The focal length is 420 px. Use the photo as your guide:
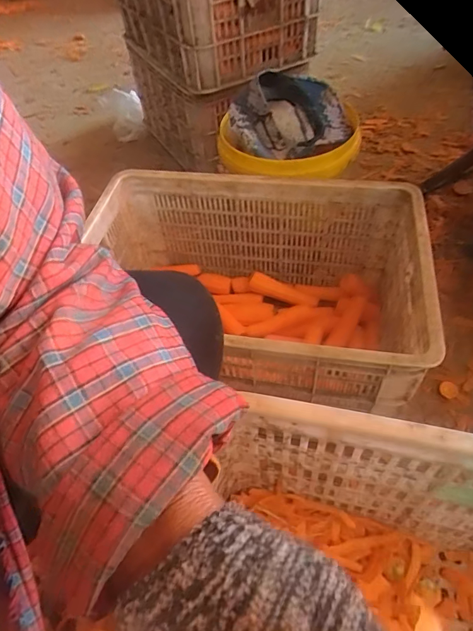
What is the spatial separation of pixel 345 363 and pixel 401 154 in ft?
2.489

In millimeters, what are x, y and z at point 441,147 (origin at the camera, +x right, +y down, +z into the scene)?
(506, -413, 1045)

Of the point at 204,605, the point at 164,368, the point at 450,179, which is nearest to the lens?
the point at 204,605

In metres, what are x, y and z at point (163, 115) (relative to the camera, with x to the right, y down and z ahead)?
(-0.187, -0.509, 1.081)

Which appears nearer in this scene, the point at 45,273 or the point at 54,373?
the point at 54,373

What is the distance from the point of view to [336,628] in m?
0.139

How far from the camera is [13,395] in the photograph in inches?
7.71

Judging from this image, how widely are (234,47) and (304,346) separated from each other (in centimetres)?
60.8

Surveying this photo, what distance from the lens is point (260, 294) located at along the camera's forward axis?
81.2cm

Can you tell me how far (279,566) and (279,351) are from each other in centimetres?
35.8

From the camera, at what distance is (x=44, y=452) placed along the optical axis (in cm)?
17.7

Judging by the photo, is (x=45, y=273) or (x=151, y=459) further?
(x=45, y=273)

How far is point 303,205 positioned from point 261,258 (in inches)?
5.89

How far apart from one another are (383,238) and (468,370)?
0.274m

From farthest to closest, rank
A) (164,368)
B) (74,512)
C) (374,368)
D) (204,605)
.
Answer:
(374,368) > (164,368) > (74,512) > (204,605)

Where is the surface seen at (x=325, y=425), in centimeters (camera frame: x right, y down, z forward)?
(8.2, 10.1, 38.8)

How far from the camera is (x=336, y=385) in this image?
1.823 ft

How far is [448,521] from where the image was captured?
498 mm

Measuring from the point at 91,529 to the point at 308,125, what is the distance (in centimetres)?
77.0

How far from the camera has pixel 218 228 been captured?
0.771 metres

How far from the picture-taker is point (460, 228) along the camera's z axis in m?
0.921

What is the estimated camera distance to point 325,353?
0.485 metres
